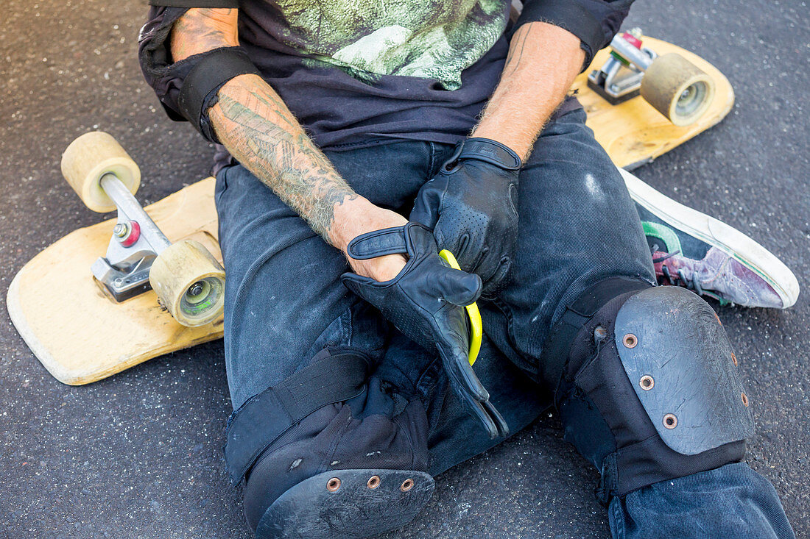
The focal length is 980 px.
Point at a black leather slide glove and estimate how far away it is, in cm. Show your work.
Position in the image: (427, 308)
Opposite edges: (380, 231), (506, 434)
Span in the image = √((506 - 380)² + (434 - 231)²) = 239 px
True span ≈ 18.8 cm
Depth = focal length · true span / span in the image = 980 · 18.8 / 239 = 77.1 cm
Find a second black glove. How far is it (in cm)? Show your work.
Position in the image: (475, 209)
Opposite edges: (470, 139), (484, 296)
Span in the image = √((484 - 470)² + (296 - 139)²) = 158 px
True span ≈ 13.5 cm
Depth = focal length · true span / span in the image = 980 · 13.5 / 158 = 83.7 cm
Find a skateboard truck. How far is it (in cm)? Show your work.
Position in the image: (141, 236)
Opposite edges: (71, 143), (204, 323)
Span in the image = √((204 - 71)² + (323 - 143)²) = 224 px
True span ≈ 23.0 cm
Depth = focal length · true span / span in the image = 980 · 23.0 / 224 = 100.6 cm
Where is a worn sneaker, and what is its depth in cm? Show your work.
Position in the image: (710, 254)
Opposite edges: (622, 175), (792, 304)
Span in the image = √((792 - 622)² + (304 - 175)²) = 213 px
True span ≈ 21.9 cm
Depth = focal length · true span / span in the image = 980 · 21.9 / 213 = 100.8 cm
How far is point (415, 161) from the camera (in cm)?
90.5
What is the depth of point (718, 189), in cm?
117.6
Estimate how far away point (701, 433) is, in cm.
74.4
